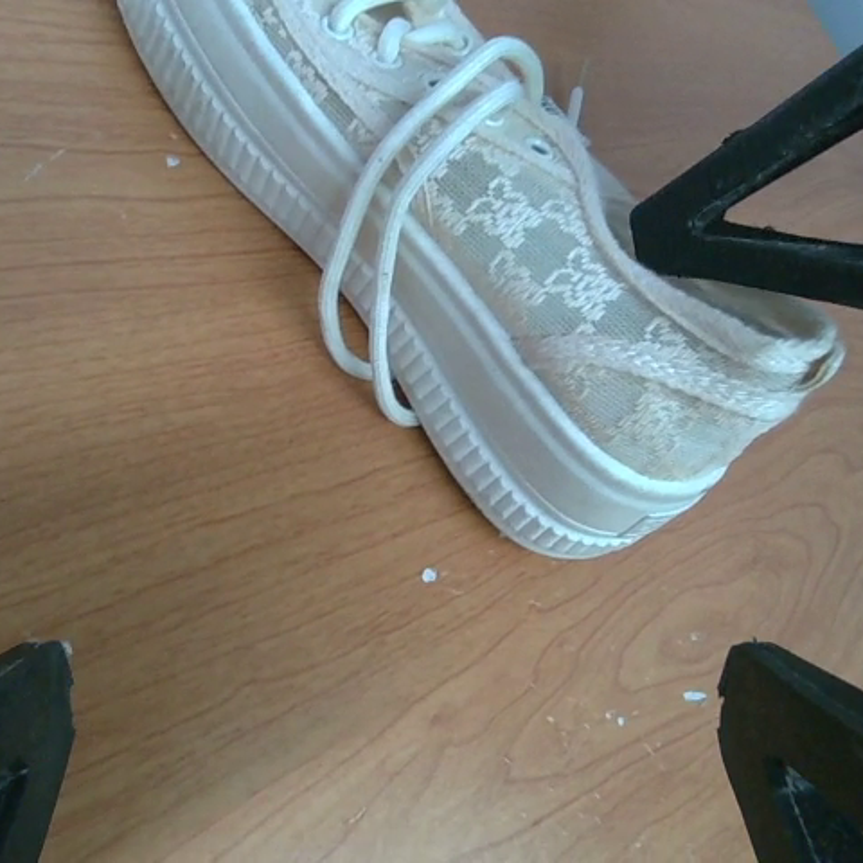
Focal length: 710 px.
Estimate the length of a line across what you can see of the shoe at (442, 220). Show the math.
Actual size ≈ 8.6 cm
Edges: (323, 339), (555, 108)
Size in pixels = √((555 - 323)² + (339 - 108)²) = 327 px
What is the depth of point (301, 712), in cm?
16.5
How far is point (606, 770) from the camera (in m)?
0.20
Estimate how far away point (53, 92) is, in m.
0.19
